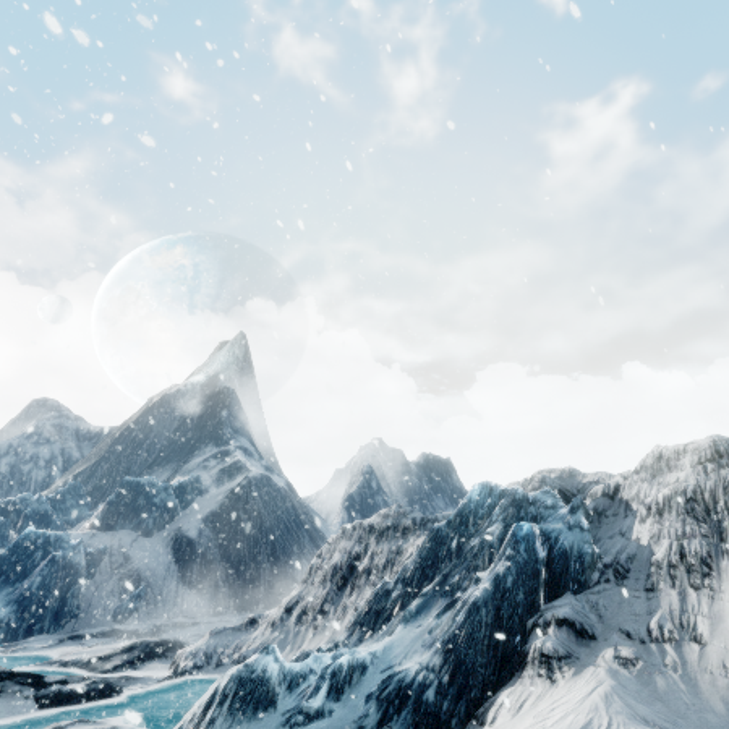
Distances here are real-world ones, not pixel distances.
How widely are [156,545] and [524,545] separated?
35.0m

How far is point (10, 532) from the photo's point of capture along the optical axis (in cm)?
4816

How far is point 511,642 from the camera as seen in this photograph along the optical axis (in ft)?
36.5

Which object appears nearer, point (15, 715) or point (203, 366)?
point (15, 715)

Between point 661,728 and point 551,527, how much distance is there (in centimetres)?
617

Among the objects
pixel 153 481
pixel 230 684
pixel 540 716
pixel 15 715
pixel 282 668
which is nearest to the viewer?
pixel 540 716

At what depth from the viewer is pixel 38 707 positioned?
578 inches

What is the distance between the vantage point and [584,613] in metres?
11.2

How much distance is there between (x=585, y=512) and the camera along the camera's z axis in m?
14.4

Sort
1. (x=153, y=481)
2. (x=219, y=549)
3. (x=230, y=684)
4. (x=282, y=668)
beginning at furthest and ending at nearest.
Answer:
(x=153, y=481), (x=219, y=549), (x=282, y=668), (x=230, y=684)

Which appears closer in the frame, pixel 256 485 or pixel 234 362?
pixel 256 485

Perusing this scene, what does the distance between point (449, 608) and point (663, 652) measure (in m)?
4.76

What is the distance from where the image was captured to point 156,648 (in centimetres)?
2136

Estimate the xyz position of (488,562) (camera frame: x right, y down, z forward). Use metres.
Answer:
(3.29, 5.16, 13.84)

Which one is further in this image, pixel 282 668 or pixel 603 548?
pixel 603 548

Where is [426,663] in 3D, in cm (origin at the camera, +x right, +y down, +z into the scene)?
(134, 615, 1126)

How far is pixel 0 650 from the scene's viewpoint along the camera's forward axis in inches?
1078

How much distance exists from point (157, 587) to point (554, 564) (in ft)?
104

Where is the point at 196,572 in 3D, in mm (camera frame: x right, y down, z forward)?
(-11588, 14543, 39006)

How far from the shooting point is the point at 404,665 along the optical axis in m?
11.7

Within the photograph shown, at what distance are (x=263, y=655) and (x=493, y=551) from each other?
20.1ft

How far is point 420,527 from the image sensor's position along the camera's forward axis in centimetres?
2042

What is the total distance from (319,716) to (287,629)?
9.49 m
